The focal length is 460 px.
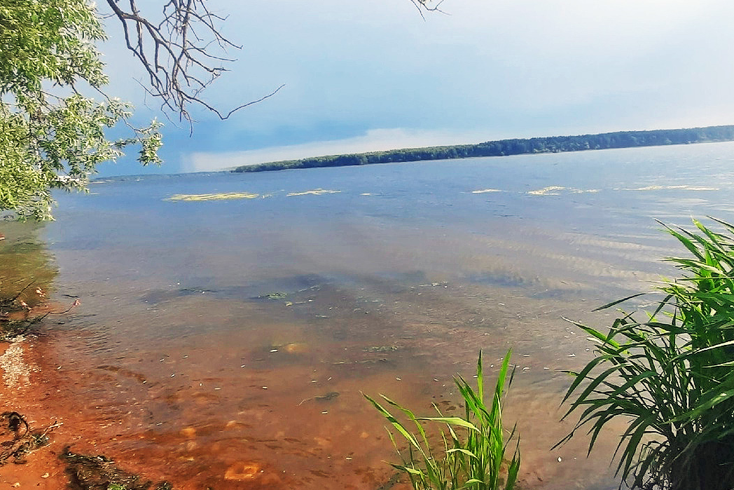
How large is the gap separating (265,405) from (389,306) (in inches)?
155

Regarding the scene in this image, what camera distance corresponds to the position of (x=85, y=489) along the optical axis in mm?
3185

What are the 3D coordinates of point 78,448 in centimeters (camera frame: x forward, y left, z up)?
(381, 241, -170)

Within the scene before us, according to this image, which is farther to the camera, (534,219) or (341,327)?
(534,219)

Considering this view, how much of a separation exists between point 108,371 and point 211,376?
1.35 meters

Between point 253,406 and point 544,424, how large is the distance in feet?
9.43

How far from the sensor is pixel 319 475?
139 inches

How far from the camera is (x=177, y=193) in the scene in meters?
56.4

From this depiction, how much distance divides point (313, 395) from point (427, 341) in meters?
2.19

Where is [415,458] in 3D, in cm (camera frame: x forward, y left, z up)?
(379, -41, -179)

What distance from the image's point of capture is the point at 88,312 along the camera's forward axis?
834 cm

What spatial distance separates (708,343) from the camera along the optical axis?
2293mm

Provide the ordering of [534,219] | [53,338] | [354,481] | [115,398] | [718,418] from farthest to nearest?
1. [534,219]
2. [53,338]
3. [115,398]
4. [354,481]
5. [718,418]

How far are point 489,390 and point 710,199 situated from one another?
65.7ft

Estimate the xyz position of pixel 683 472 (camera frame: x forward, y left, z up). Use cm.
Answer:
(245, -171, -123)

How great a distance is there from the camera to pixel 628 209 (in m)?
19.0

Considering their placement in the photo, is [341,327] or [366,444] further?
[341,327]

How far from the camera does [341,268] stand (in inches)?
465

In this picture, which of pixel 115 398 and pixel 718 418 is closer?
pixel 718 418

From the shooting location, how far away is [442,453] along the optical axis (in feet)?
12.2

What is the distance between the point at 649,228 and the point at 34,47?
1584 centimetres

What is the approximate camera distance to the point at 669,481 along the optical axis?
280 cm

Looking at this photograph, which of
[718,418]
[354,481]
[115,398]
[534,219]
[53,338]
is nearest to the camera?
[718,418]
